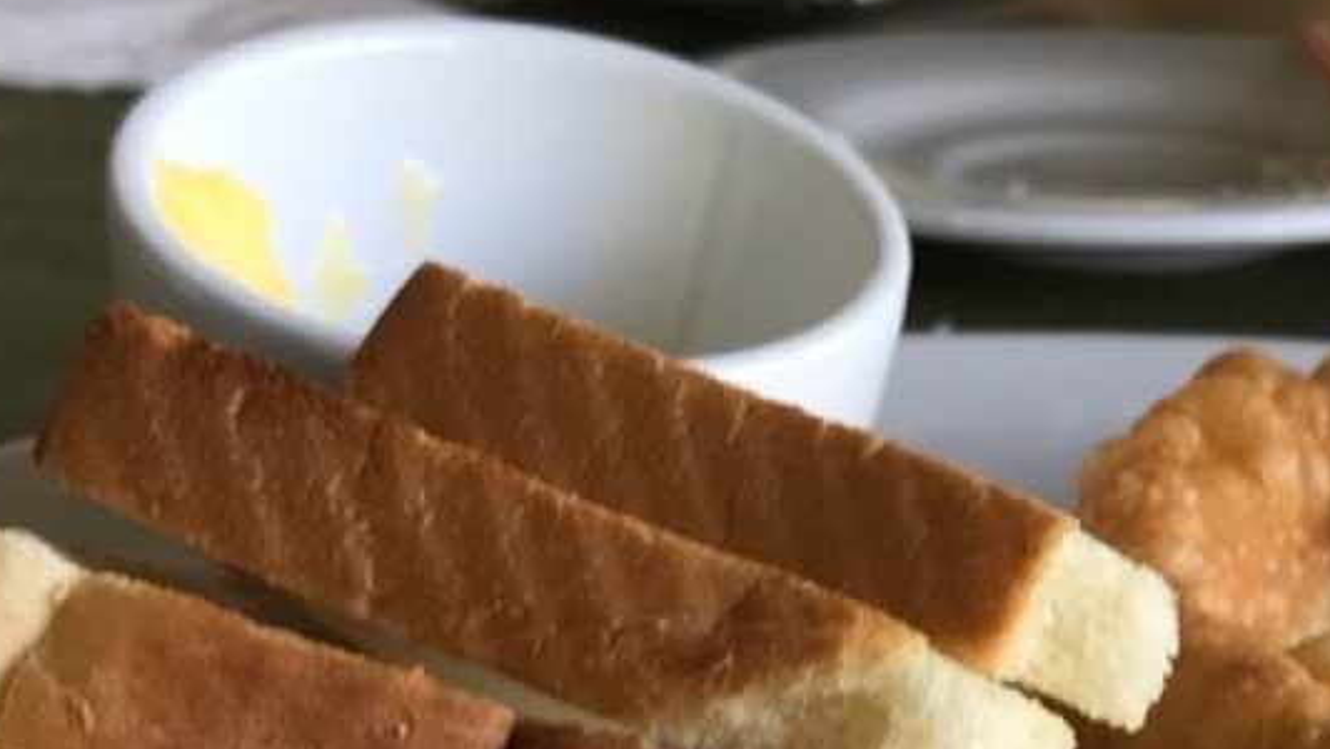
### Is the surface at (799, 235) located more distant from the camera compared to the surface at (175, 455)? Yes or no?
Yes.

### Tell me whether the surface at (672, 662) is closer to the camera than the surface at (612, 255). Yes or no?
Yes.

### I'm wondering how far the surface at (799, 235) is from the white bowl at (520, 198). Use centimeters.
3.7

### Kindly provide the distance between the surface at (175, 455) and the surface at (672, 662). Use centimeters.
5.2

### please estimate depth for the white bowl
Use centimeters.
53.5

